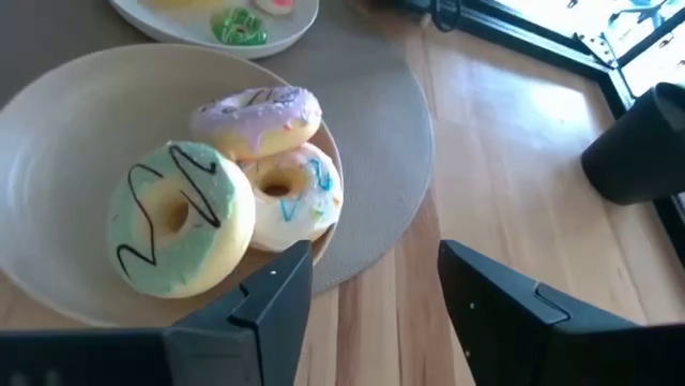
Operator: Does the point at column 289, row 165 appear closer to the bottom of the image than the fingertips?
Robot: no
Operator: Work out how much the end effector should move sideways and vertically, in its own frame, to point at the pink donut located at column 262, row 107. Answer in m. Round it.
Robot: 0.06 meters left, 0.03 meters up
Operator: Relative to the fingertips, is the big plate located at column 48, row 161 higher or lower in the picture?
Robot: higher
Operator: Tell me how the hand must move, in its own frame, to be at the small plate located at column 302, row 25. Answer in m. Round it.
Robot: 0.06 meters left, 0.09 meters up, 0.27 meters forward
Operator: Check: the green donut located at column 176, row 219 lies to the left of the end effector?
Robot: yes
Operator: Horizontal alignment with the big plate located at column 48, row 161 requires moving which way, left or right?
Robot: left
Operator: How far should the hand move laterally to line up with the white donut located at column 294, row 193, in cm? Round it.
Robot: 4 centimeters left
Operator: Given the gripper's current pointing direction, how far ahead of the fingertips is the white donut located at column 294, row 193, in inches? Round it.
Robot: 4 inches
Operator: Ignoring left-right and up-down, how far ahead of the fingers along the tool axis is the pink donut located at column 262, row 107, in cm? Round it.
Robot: 11 centimeters
